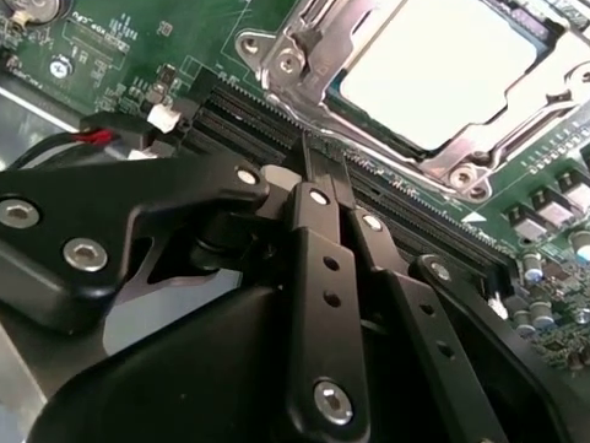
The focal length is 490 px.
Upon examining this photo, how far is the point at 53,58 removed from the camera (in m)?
0.161

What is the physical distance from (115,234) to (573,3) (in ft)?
0.412

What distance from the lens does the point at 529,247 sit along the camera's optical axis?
191 millimetres

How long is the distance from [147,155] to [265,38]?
5.5 cm

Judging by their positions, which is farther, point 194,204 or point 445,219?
point 445,219

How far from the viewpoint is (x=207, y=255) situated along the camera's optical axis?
110mm

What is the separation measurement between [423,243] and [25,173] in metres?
0.150

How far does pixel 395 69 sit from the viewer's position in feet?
0.453

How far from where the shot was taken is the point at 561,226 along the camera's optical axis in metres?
0.180

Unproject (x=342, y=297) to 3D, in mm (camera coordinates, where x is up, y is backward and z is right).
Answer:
(-13, -87, 8)

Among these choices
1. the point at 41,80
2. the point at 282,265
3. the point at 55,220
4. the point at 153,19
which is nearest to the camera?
the point at 55,220

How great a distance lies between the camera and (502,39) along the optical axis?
12.8 cm

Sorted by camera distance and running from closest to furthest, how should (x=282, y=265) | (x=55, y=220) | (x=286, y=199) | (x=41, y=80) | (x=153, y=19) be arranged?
(x=55, y=220) < (x=282, y=265) < (x=286, y=199) < (x=153, y=19) < (x=41, y=80)

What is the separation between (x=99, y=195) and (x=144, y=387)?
0.121 feet

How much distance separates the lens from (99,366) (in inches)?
2.50

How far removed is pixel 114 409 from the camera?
58 millimetres

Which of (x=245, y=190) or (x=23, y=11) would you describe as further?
(x=23, y=11)

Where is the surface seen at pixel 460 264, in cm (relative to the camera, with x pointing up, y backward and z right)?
(-1.7, -19.6, 6.5)

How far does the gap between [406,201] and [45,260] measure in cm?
13.7

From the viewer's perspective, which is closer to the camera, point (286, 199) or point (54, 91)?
point (286, 199)

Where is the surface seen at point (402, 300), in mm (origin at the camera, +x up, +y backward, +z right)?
(-15, -96, 21)

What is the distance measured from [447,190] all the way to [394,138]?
3.0 centimetres

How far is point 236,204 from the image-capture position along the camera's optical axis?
10.8cm
